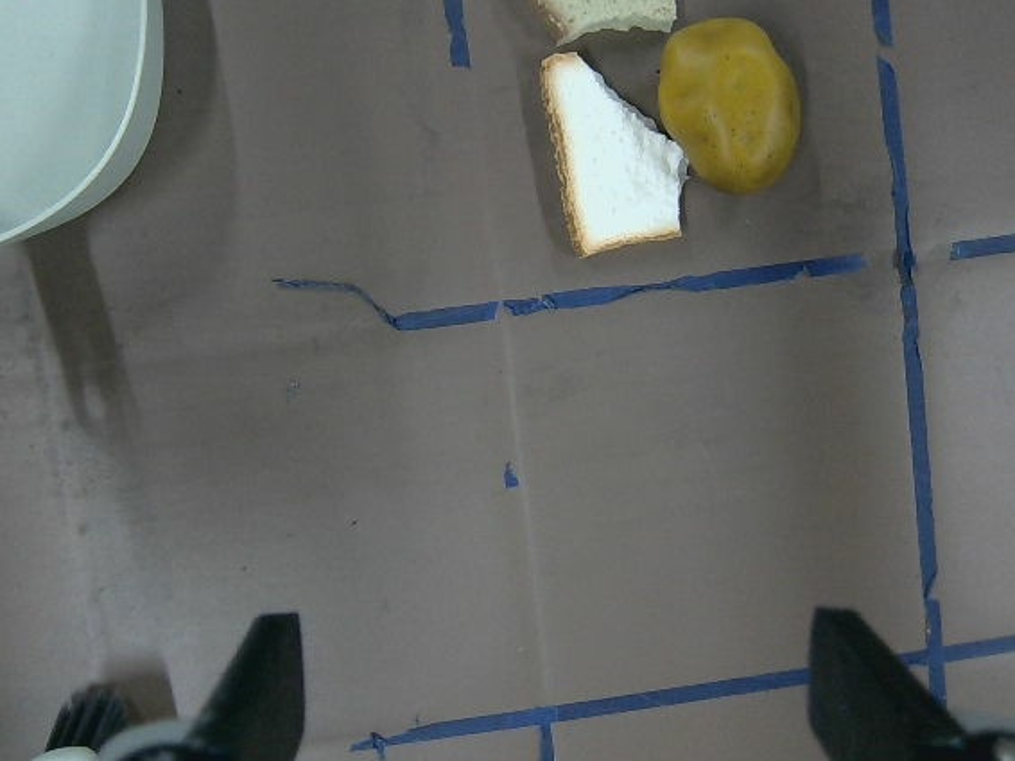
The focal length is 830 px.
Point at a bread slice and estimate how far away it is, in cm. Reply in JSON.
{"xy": [621, 169], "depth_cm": 45.0}
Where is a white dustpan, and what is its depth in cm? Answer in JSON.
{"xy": [34, 29], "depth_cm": 44.2}
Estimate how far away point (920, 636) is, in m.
0.496
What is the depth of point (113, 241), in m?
0.456
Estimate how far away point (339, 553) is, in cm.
47.6
